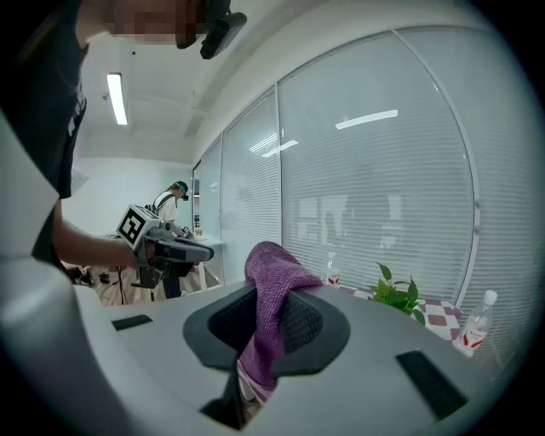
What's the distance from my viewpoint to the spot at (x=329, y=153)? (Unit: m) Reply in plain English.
The camera is separated from the spot at (x=329, y=153) by 0.67 metres.

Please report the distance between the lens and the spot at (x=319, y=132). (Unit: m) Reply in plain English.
The spot at (x=319, y=132) is at a depth of 0.69 metres.

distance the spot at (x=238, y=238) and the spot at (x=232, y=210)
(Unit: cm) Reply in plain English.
A straight line from the spot at (x=238, y=238) to the spot at (x=232, y=210) would be 33 centimetres long.

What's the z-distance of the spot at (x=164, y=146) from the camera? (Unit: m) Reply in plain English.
The camera is separated from the spot at (x=164, y=146) by 2.46 metres.

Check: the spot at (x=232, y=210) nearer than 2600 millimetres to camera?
Yes.

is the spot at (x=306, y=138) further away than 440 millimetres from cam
Yes.

